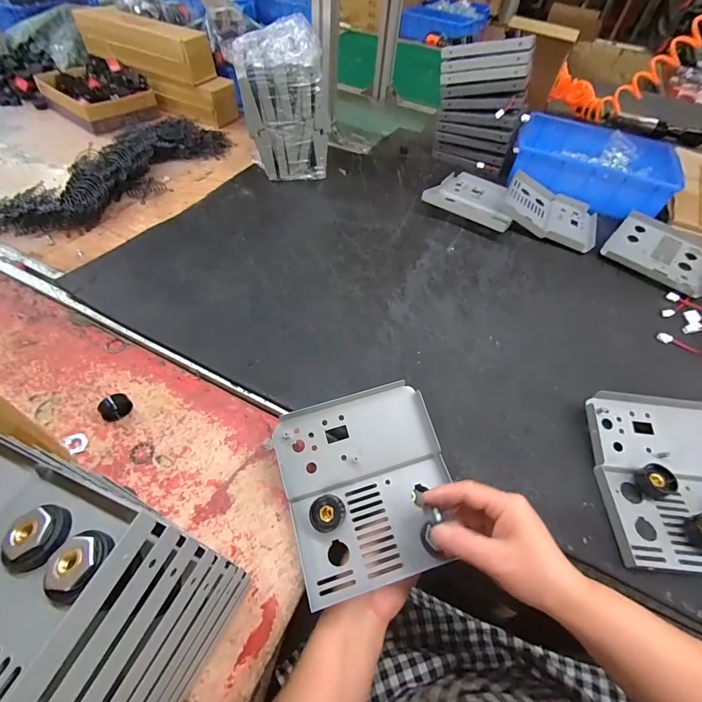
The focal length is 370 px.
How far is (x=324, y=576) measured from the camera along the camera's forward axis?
331 millimetres

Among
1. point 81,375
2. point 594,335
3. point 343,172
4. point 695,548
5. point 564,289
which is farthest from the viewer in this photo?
point 343,172

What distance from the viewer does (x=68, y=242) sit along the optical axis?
0.573 metres

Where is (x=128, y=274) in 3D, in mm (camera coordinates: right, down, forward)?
(-318, -109, 525)

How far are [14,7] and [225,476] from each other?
1.658 m

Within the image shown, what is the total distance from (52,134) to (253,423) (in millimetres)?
849

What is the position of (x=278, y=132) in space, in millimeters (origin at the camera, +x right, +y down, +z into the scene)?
(-131, -396, 665)

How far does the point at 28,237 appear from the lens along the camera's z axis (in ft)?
1.873

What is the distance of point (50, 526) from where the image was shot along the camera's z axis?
0.188m

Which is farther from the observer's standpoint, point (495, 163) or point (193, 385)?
point (495, 163)

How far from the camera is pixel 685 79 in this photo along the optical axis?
67.51 inches

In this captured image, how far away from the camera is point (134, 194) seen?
668mm

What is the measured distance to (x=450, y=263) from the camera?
58.5 centimetres

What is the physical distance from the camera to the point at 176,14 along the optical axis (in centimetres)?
93.2

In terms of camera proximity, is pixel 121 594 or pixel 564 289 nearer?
pixel 121 594

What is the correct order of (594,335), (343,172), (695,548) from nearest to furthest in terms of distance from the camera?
(695,548) < (594,335) < (343,172)

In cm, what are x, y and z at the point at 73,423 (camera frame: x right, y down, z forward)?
(-29.9, 7.8, 39.7)

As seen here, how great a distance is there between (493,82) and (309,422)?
2.419ft

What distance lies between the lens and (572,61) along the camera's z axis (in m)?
2.071

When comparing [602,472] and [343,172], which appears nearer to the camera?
[602,472]

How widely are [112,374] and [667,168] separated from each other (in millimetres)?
1058

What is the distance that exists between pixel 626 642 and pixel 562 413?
0.233 metres

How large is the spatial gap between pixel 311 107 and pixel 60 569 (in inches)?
28.11
